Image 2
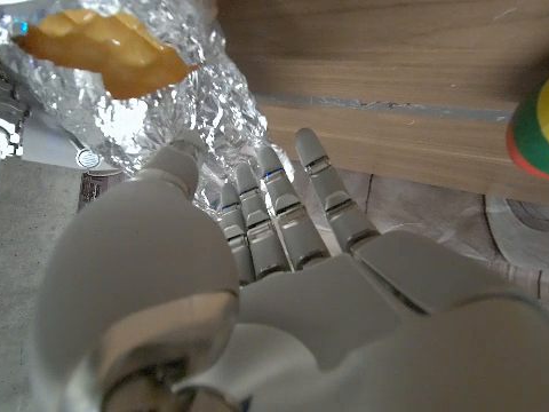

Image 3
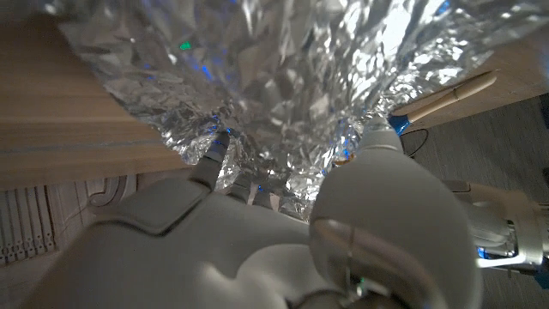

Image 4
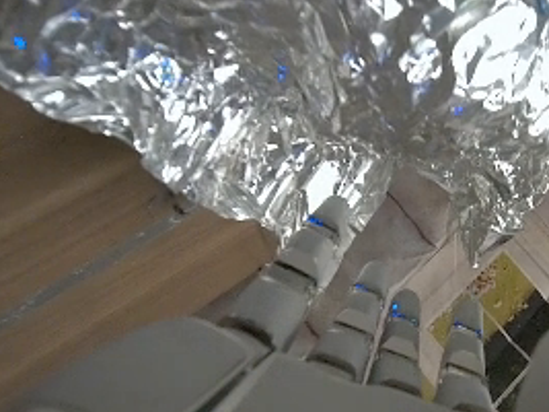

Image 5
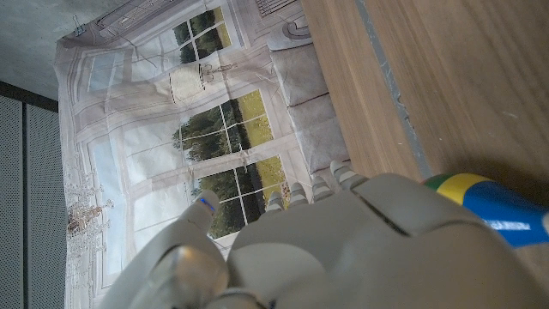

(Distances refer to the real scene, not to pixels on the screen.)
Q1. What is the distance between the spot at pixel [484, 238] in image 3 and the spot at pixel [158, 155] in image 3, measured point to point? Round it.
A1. 35 cm

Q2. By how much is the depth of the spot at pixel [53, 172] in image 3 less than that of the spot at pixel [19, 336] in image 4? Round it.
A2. 9 cm

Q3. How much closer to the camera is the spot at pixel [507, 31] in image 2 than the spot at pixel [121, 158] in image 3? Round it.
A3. 7 cm

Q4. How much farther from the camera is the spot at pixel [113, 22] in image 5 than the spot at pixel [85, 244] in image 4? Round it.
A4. 50 cm

